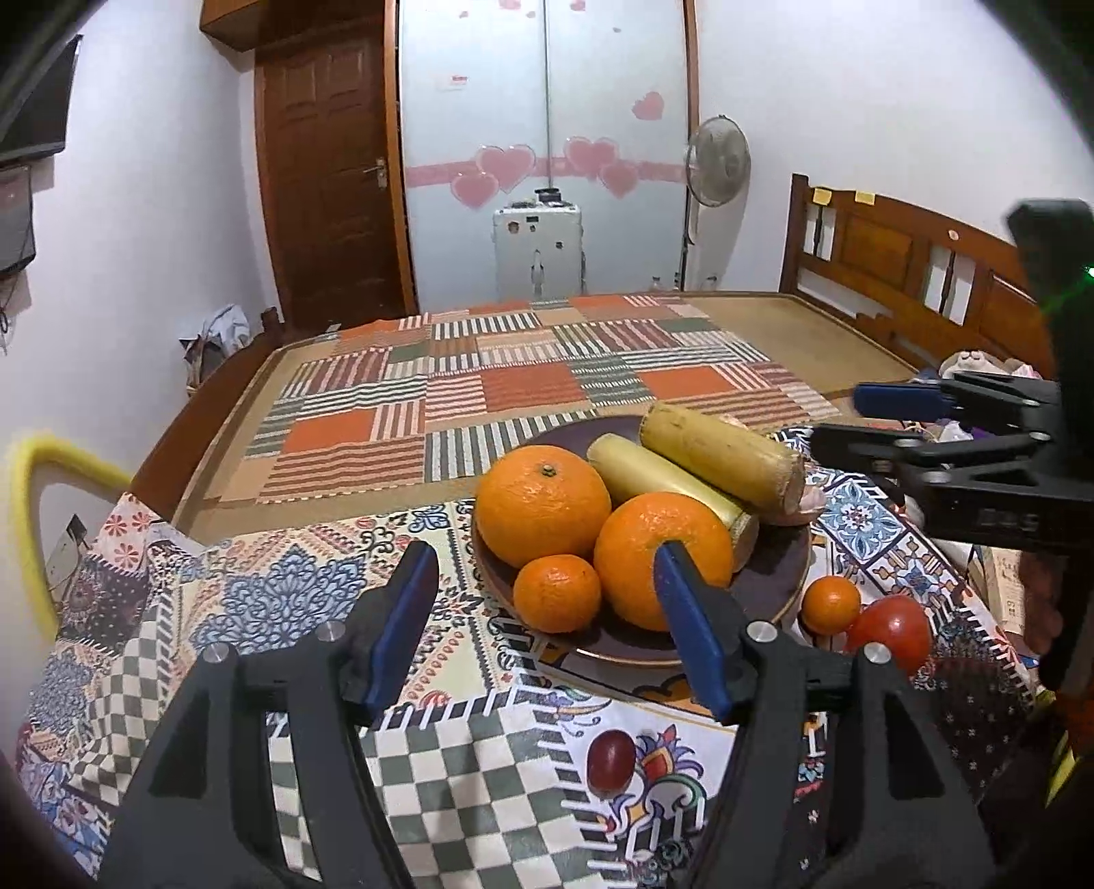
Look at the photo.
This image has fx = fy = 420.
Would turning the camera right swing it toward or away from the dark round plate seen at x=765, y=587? toward
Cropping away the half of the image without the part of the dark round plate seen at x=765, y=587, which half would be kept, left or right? right
